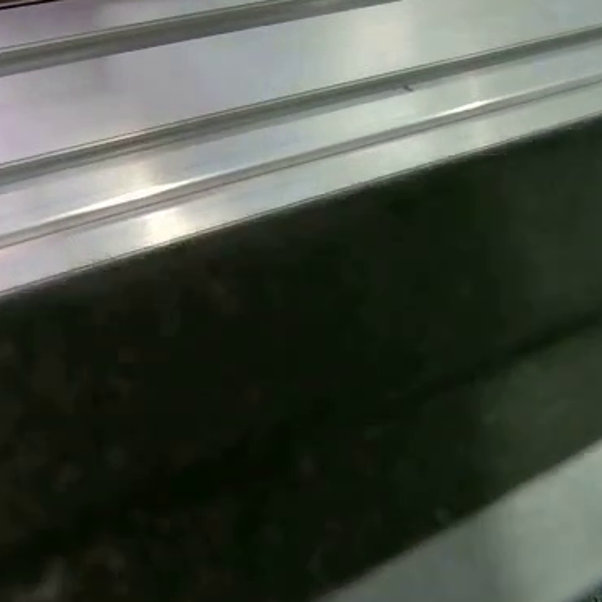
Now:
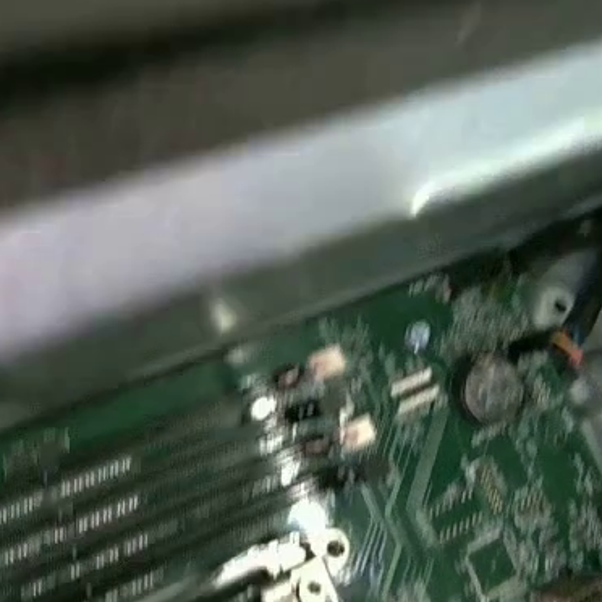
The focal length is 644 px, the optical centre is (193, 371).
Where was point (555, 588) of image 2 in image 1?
out of view
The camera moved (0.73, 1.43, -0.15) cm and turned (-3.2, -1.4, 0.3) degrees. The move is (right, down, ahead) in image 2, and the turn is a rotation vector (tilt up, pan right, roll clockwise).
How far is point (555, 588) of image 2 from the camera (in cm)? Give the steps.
Same point in image 1: out of view, so can't triangulate
Estimated depth ≈ 19.2 cm
